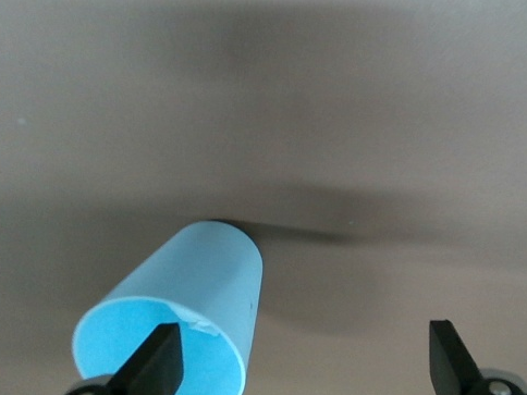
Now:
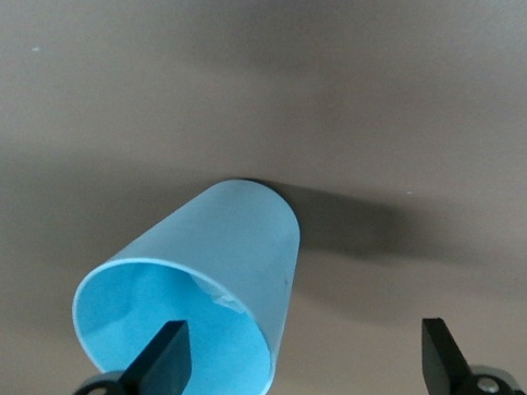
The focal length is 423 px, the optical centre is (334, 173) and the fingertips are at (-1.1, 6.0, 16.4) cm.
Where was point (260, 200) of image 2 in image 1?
[227, 237]
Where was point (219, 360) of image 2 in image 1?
[196, 378]
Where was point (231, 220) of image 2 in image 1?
[203, 257]
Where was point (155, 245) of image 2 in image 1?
[142, 286]
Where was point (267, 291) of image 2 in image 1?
[236, 315]
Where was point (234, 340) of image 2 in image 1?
[209, 360]
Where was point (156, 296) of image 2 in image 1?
[140, 329]
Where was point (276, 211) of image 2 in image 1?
[240, 246]
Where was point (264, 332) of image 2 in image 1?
[236, 348]
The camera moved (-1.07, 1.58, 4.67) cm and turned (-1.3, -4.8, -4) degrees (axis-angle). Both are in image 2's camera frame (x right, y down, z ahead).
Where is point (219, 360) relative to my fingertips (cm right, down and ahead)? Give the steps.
Same point in image 1: (196, 378)
Lens distortion: small, but the point shifts too little to triangulate reliably
Estimated depth ~ 18.1 cm
Right of the camera = (x - centre x) * depth / focal length = (219 - 334) * 18.1 / 423 = -4.9 cm
Down from the camera = (y - centre y) * depth / focal length = (360 - 173) * 18.1 / 423 = 8.0 cm
Offset = (right, down, depth) - fingertips = (-4.9, 8.0, 18.1) - (-1.1, 6.0, 16.4) = (-3.8, 2.0, 1.7) cm
Is that point where the fingertips would close? no
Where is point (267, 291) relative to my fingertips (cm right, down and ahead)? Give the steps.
Same point in image 1: (236, 315)
Lens distortion: small
With the camera's turn undone = (236, 315) rotated by (1.3, 4.8, 4) degrees = (264, 296)
Shift in y = 296 - 291 = 5 px, too small to triangulate
Estimated depth ~ 15.6 cm
Right of the camera = (x - centre x) * depth / focal length = (267 - 334) * 15.6 / 423 = -2.5 cm
Down from the camera = (y - centre y) * depth / focal length = (291 - 173) * 15.6 / 423 = 4.4 cm
Offset = (right, down, depth) - fingertips = (-2.5, 4.4, 15.6) - (-1.1, 6.0, 16.4) = (-1.4, -1.6, -0.8) cm
Is that point where the fingertips would close? maybe
